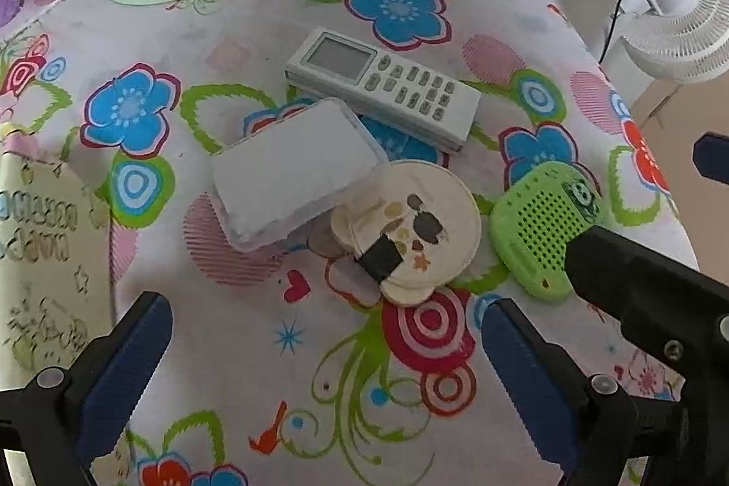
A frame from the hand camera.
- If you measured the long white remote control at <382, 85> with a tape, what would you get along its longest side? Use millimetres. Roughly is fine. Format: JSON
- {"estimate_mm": 120}
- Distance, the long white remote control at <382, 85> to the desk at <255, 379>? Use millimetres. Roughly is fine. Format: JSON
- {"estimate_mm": 180}
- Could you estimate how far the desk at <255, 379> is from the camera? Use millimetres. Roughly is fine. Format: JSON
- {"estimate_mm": 176}
